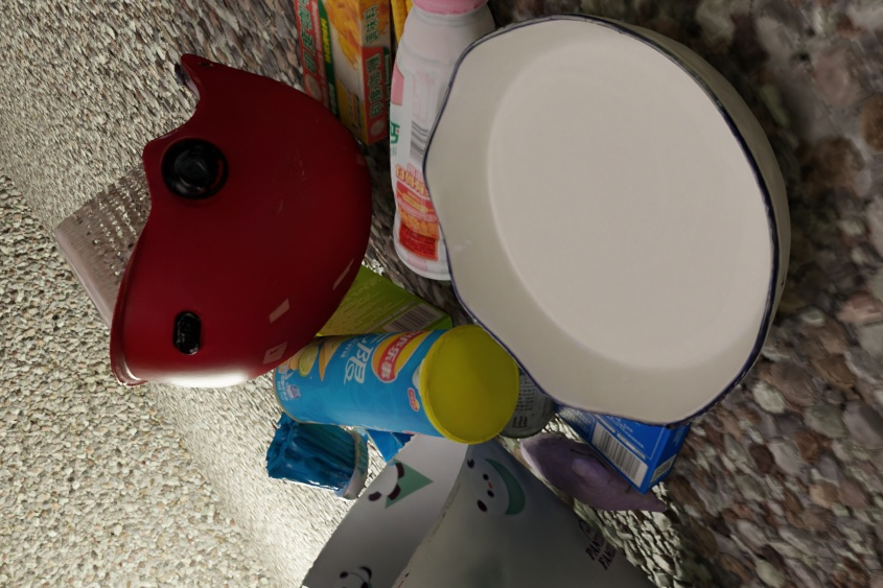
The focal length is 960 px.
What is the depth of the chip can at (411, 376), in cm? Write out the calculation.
Edge pixels: (274, 384), (519, 384)
Physical span across the line of sight ≈ 16.7 cm
Apparent span = 519 - 274 = 245 px
Distance from the camera = focal length * physical span / apparent span = 960 * 16.7 / 245 = 65.4 cm
